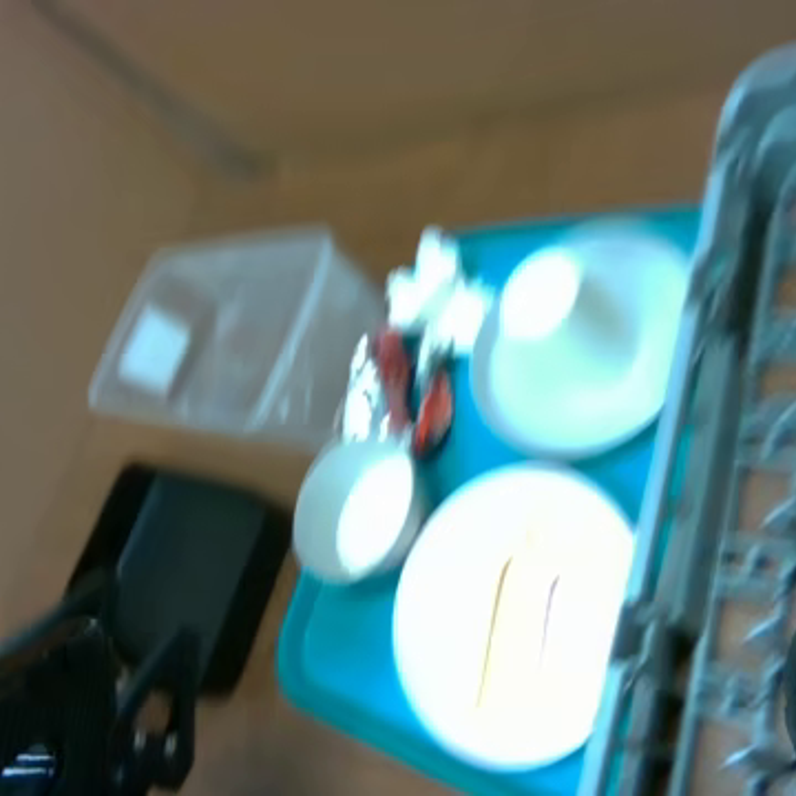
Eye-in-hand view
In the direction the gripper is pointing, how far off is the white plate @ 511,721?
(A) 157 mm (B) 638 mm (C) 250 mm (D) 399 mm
(C) 250 mm
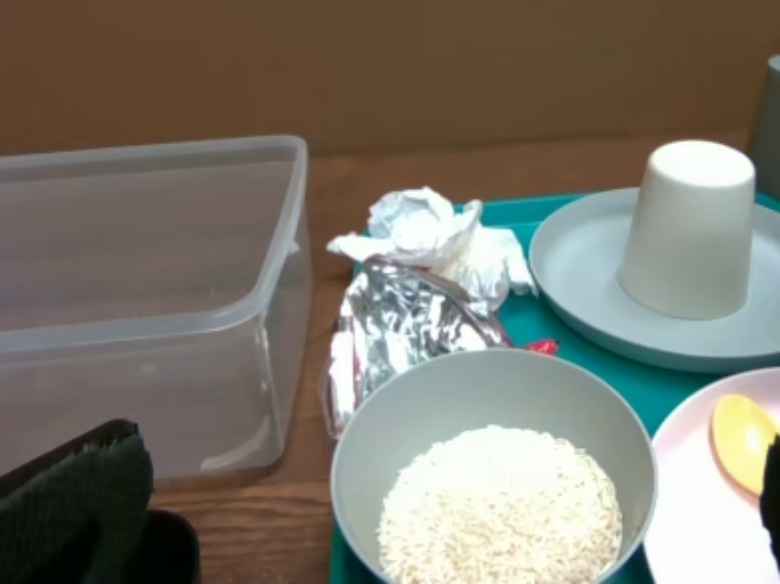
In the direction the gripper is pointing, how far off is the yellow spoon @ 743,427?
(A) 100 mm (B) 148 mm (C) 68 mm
(B) 148 mm
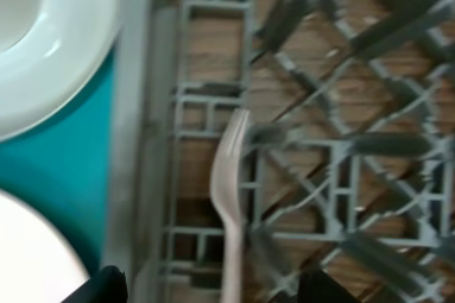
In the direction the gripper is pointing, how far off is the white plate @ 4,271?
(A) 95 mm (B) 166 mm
(A) 95 mm
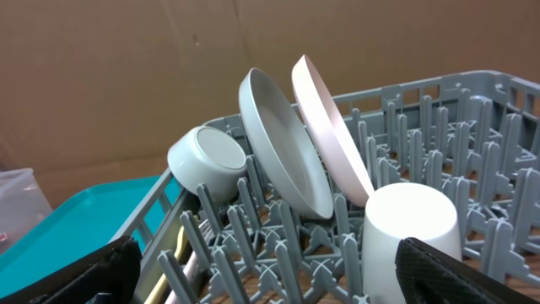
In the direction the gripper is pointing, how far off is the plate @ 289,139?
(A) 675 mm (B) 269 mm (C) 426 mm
(B) 269 mm
